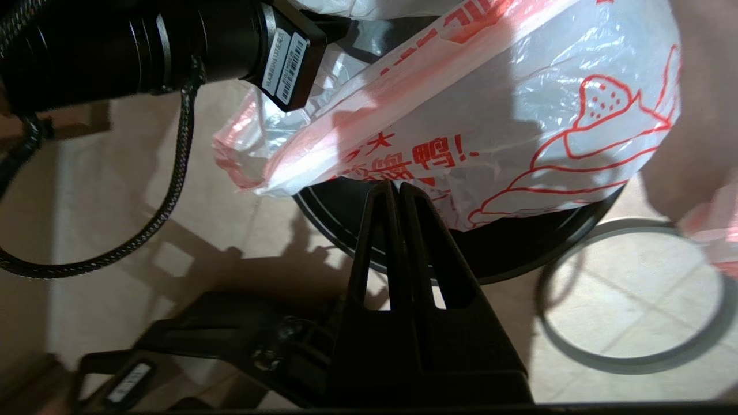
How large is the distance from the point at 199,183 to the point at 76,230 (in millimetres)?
313

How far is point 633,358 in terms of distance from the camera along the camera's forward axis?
578mm

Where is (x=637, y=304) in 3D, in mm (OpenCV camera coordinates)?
(399, 142, 548)

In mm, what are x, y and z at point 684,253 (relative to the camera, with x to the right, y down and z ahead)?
(437, 62, 509)

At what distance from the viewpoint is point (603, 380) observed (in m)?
0.603

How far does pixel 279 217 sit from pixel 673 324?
2.055 feet

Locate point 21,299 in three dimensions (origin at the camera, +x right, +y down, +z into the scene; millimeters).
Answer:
(-717, 186, 763)

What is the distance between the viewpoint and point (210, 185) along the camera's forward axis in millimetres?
626

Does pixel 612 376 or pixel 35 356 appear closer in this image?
pixel 612 376

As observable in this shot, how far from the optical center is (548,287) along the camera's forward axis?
564 mm

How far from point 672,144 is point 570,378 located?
15.69 inches

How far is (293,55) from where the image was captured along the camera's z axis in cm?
18.5

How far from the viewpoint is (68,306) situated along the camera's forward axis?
80.6 cm

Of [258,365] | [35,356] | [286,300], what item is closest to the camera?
[258,365]

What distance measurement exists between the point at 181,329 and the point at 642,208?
2.077ft

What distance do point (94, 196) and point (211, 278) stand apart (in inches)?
10.30

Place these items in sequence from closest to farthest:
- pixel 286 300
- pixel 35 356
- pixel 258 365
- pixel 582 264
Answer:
1. pixel 258 365
2. pixel 582 264
3. pixel 286 300
4. pixel 35 356

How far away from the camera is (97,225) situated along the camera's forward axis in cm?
70.6

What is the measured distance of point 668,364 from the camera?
56.8cm

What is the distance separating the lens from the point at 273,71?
0.196 m

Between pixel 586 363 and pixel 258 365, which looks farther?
pixel 586 363

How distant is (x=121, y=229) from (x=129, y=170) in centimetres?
12.7

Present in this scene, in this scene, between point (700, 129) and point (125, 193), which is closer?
point (700, 129)
